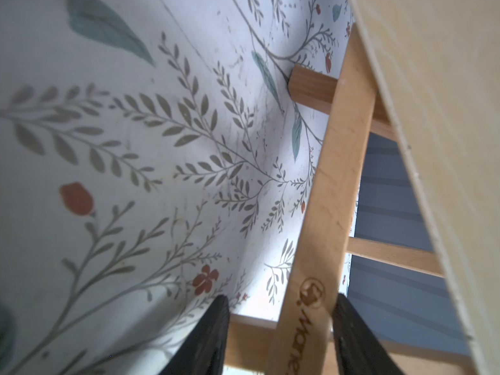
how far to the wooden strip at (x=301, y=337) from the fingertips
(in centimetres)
Around 1.6 centimetres, I'd say.

